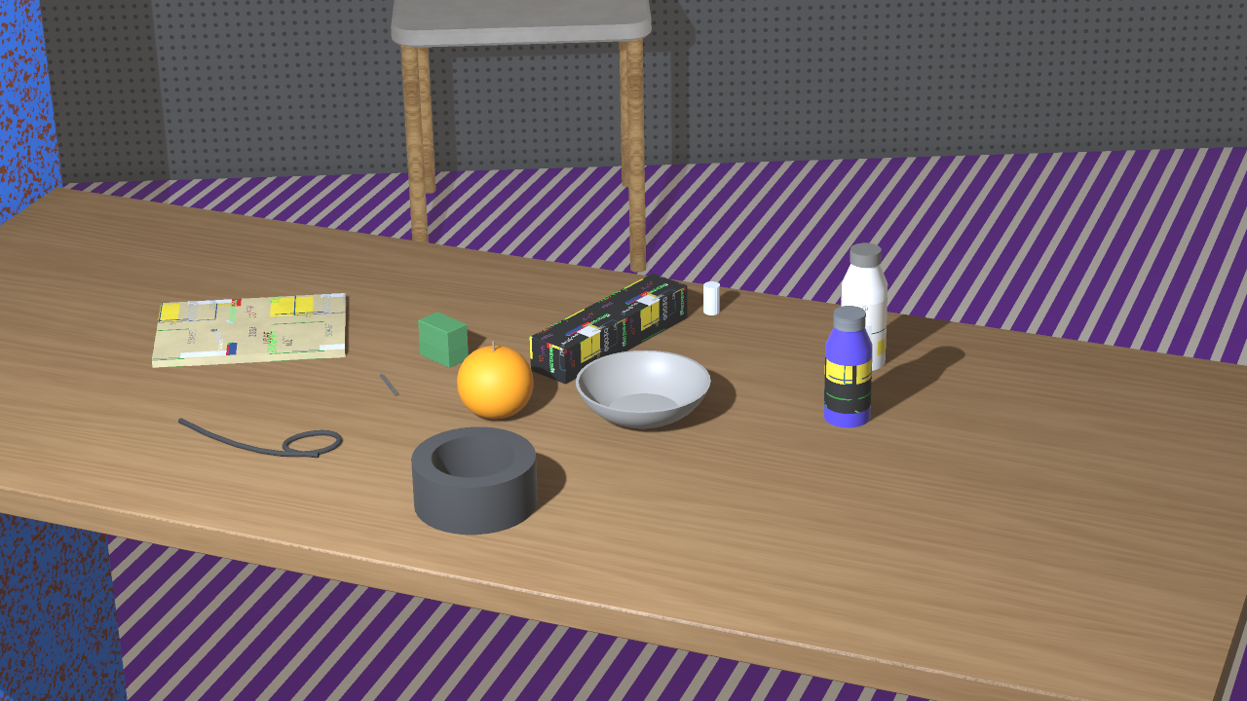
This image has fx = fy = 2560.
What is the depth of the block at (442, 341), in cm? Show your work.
Physical size: about 5.2 cm
Edge pixels: (441, 313), (444, 365)
Apparent size = sqrt((444 - 441)^2 + (365 - 313)^2) = 52 px
Depth = focal length * physical size / apparent size = 2560 * 5.2 / 52 = 256.0 cm
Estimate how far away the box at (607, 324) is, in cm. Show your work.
Physical size: about 5.6 cm
Edge pixels: (596, 303), (621, 351)
Apparent size = sqrt((621 - 596)^2 + (351 - 303)^2) = 54 px
Depth = focal length * physical size / apparent size = 2560 * 5.6 / 54 = 265.5 cm
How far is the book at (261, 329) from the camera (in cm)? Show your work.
Physical size: about 19.1 cm
Edge pixels: (156, 335), (345, 325)
Apparent size = sqrt((345 - 156)^2 + (335 - 325)^2) = 189 px
Depth = focal length * physical size / apparent size = 2560 * 19.1 / 189 = 258.7 cm
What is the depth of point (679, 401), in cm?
246.4
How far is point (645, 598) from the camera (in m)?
2.162
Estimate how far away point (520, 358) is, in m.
2.433
